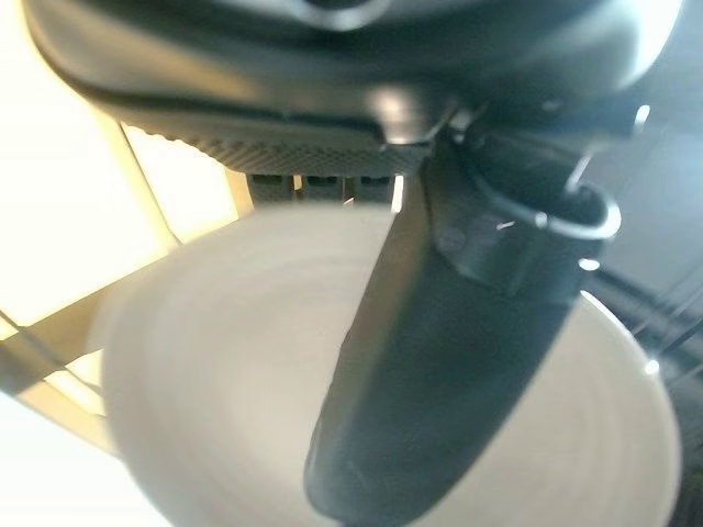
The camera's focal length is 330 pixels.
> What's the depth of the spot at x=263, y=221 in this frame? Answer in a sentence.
That's 12.3 centimetres.
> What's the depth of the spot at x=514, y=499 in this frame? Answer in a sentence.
That's 13.3 centimetres.
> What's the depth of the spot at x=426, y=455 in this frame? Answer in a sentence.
That's 8.0 centimetres.
